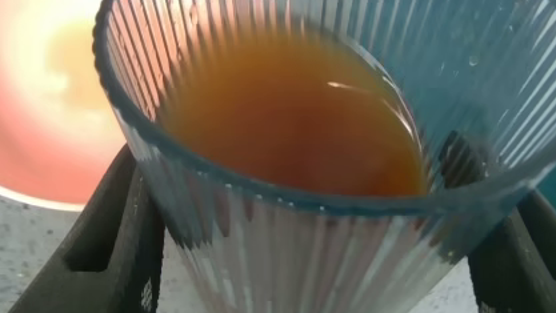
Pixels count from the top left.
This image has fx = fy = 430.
**30 cm: is the spot at (200, 104) farther than that from the camera?**
No.

**Please tell me the depth of the cup at (304, 277) as seen from the camera. Use cm.**
7.2 cm.

